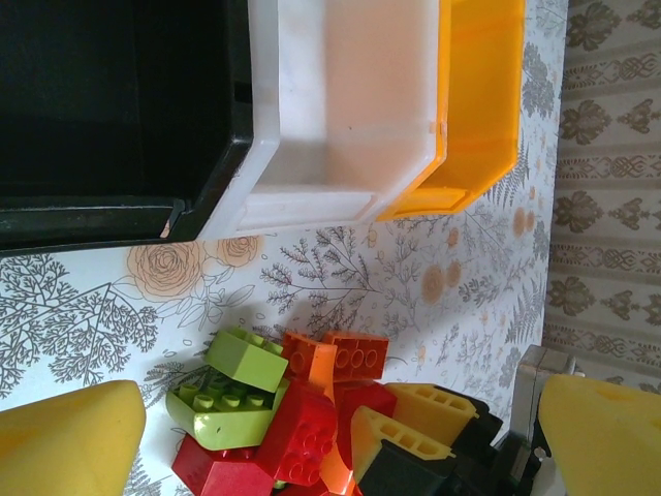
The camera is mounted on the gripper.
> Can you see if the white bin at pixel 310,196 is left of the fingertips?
Yes.
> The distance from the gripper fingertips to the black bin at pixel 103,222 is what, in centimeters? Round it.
Roughly 11 cm.
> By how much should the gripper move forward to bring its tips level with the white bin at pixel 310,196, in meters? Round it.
Roughly 0.13 m.
